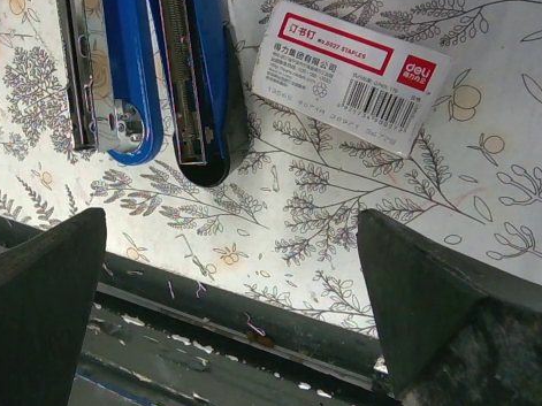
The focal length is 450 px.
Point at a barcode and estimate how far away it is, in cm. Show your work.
Pixel: (388, 108)
Edge pixels: (347, 92), (411, 118)
Apparent size = sqrt((411 - 347)^2 + (118 - 92)^2) = 69 px
Actual size: about 2.4 cm
Distance = focal length * actual size / apparent size = 450 * 2.4 / 69 = 15.7 cm
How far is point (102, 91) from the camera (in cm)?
20.6
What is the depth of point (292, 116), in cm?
19.8
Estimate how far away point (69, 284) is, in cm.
11.7
